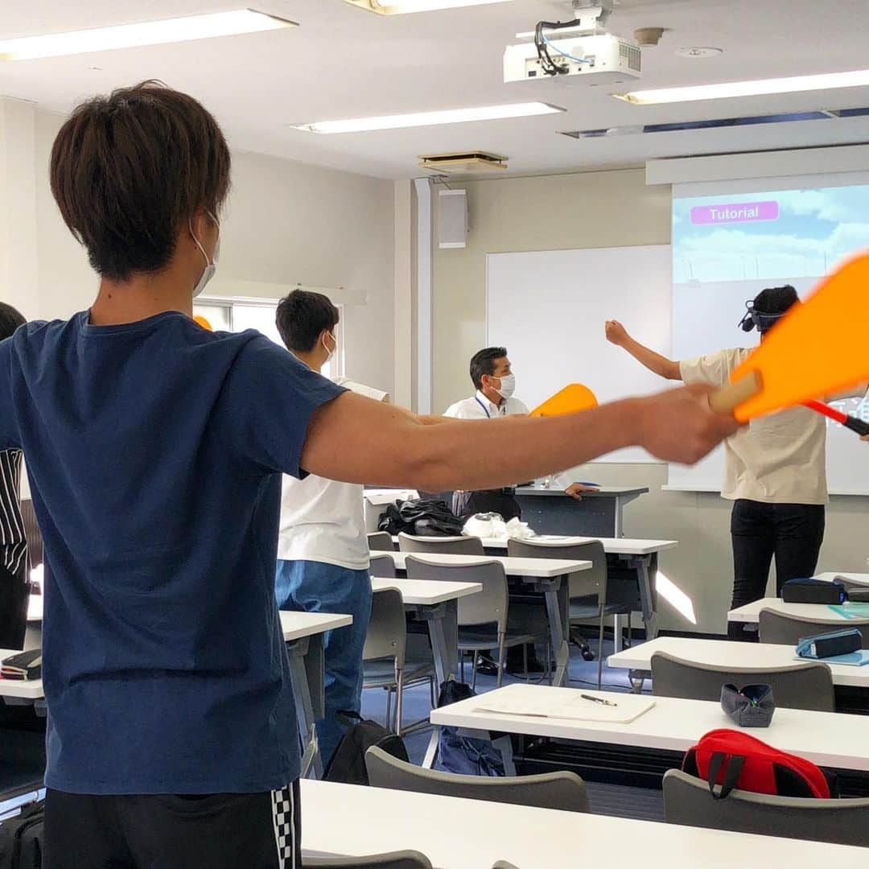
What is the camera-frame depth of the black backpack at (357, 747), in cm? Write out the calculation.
Edge pixels: (339, 739), (408, 760)
Real size parallel to the image plane ≈ 16.2 cm
Size in pixels = √((408 − 339)² + (760 − 739)²) = 72 px
Focal length ≈ 1230 px
Depth = focal length × real size ÷ size in pixels = 1230 × 16.2 ÷ 72 = 276.8 cm
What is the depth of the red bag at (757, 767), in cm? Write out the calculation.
Edge pixels: (689, 749), (831, 796)
Real size parallel to the image plane ≈ 27.6 cm
Size in pixels = √((831 − 689)² + (796 − 749)²) = 150 px
Depth = focal length × real size ÷ size in pixels = 1230 × 27.6 ÷ 150 = 226.3 cm
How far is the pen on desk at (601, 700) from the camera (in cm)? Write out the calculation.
Edge pixels: (580, 695), (617, 705)
Real size parallel to the image plane ≈ 9.1 cm
Size in pixels = √((617 − 580)² + (705 − 695)²) = 38 px
Depth = focal length × real size ÷ size in pixels = 1230 × 9.1 ÷ 38 = 294.6 cm
